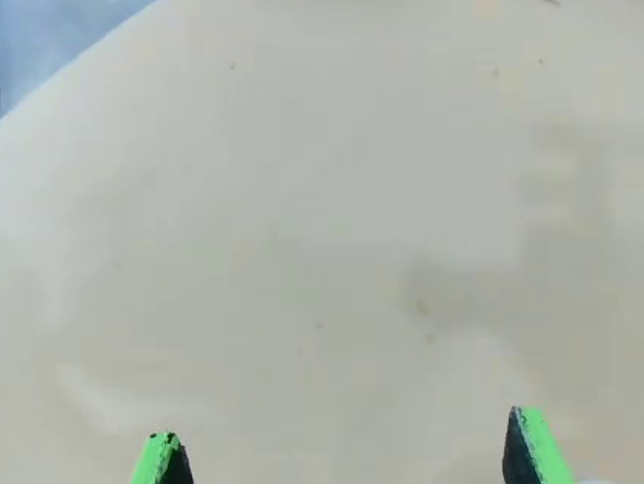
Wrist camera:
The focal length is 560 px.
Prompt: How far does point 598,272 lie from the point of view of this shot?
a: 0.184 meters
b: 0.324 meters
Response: b

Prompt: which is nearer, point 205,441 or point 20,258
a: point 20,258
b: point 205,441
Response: b

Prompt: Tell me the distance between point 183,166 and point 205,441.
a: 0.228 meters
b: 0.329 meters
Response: a

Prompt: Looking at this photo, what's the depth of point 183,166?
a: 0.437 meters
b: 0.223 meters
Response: a

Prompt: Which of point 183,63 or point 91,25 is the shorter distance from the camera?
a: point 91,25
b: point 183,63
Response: b

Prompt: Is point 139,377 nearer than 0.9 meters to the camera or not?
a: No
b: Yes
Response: b

